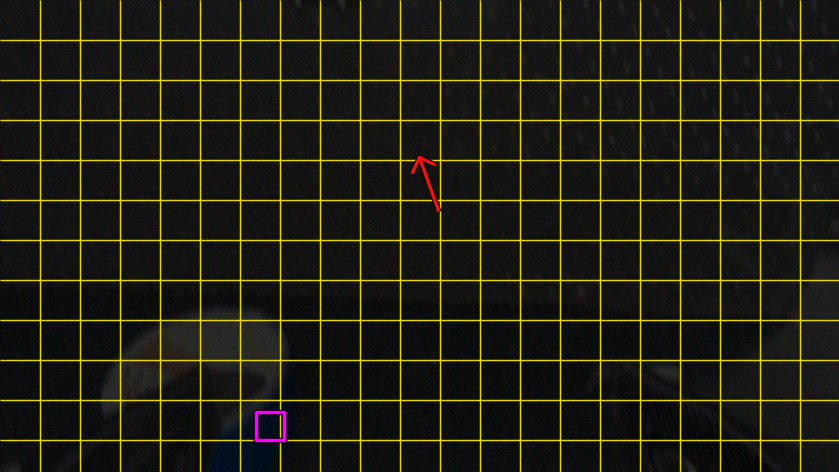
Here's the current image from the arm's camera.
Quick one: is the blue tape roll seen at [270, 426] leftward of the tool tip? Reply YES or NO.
YES
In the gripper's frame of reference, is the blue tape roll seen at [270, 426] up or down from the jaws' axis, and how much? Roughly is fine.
down: 4 in
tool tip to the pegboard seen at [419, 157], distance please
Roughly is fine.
9 in
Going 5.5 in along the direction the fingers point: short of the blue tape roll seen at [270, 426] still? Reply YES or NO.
NO
